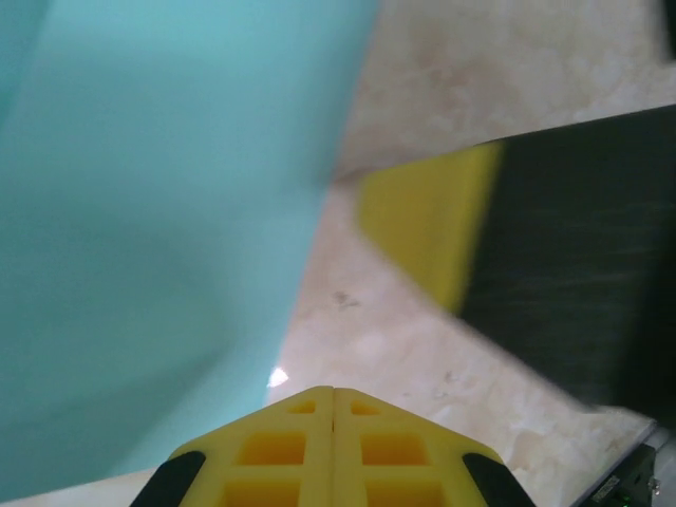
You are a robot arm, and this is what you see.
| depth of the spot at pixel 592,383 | 75 millimetres. |
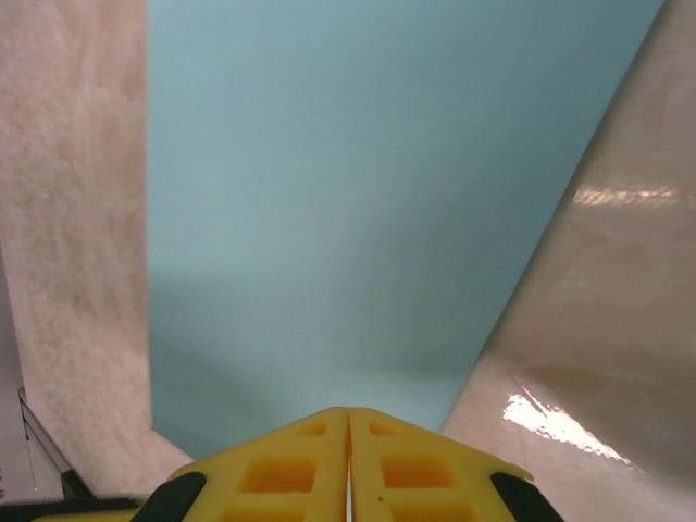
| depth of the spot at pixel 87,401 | 343 millimetres. |
